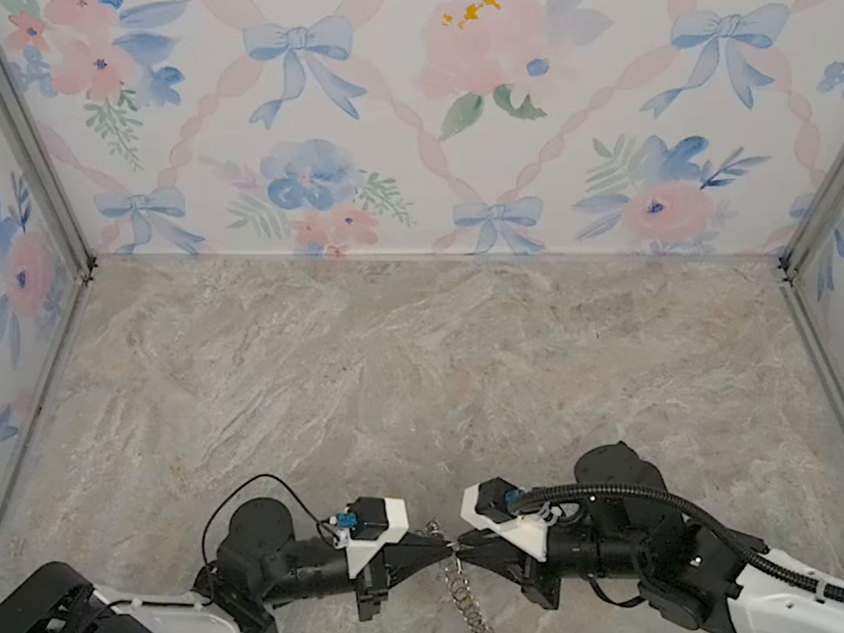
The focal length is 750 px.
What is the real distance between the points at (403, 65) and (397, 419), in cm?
48.6
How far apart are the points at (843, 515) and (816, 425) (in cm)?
13.6
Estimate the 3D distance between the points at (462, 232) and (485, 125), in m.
0.21
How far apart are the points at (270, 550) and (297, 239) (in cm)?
68.3
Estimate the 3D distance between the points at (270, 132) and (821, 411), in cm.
88.4
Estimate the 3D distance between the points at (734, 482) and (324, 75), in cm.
77.4
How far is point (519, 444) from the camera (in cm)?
102.0
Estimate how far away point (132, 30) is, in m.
0.96
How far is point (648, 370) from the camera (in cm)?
109.7
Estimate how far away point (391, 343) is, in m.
1.13
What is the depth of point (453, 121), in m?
1.07
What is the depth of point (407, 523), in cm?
67.3
